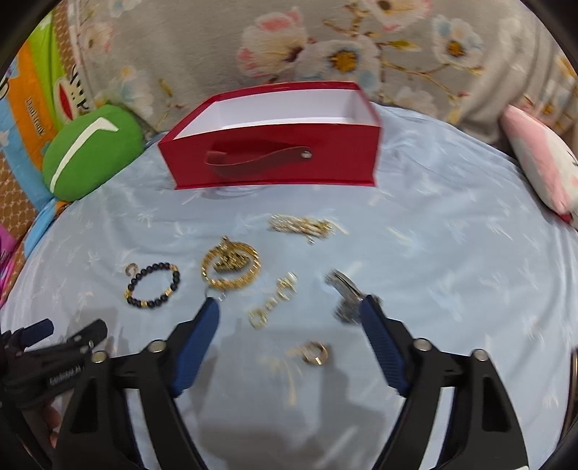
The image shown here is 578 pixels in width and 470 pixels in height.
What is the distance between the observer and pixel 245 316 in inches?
6.97

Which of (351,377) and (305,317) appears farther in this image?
(305,317)

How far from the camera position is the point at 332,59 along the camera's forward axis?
0.394 metres

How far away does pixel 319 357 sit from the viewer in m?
0.148

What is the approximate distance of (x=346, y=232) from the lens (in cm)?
23.8

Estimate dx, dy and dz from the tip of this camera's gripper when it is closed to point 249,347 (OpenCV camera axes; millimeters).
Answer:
(-33, 44, 28)

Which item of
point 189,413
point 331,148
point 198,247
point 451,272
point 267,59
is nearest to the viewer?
point 189,413

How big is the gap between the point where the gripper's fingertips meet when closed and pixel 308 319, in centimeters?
5.1

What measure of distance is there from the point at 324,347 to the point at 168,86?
2.249ft

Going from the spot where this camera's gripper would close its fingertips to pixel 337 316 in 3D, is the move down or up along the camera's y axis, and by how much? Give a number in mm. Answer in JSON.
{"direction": "down", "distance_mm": 23}

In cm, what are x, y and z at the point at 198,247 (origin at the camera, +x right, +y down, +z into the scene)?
(-10.4, 0.5, 23.8)

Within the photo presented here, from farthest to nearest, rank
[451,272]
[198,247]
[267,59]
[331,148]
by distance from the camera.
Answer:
[267,59] > [331,148] > [198,247] > [451,272]

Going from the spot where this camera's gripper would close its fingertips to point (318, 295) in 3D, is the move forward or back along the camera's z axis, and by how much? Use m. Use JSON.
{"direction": "forward", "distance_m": 0.058}

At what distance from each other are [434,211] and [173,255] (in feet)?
1.079

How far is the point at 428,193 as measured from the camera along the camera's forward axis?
27.2cm

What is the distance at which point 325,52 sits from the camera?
381mm

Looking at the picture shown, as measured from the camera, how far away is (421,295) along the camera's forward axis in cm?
17.4

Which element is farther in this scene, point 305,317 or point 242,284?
point 242,284

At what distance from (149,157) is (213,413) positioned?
1.839 ft

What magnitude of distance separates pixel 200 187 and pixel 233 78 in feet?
1.164

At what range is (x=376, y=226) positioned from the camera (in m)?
0.240

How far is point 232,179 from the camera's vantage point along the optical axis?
1.062 feet

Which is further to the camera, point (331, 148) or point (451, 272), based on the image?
point (331, 148)

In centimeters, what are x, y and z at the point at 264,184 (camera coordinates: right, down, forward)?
(-3.7, -8.6, 32.0)

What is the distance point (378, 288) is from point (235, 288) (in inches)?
5.06

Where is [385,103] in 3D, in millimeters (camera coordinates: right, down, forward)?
(256, -377, 479)

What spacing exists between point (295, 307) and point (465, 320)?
0.518 feet
